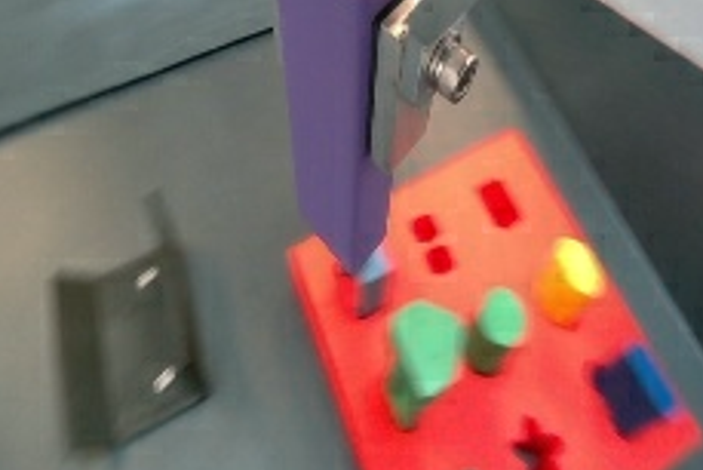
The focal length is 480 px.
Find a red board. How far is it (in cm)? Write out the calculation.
Pixel: (477, 422)
Edge pixels: (354, 441), (618, 296)
Size in the image = sqrt((618 - 354)^2 + (441 - 296)^2) = 301 px
Physical size: about 23.0 cm
Distance = focal length * physical size / size in the image = 480 * 23.0 / 301 = 36.7 cm
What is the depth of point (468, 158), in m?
0.44
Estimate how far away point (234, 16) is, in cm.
56.3
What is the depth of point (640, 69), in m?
0.43
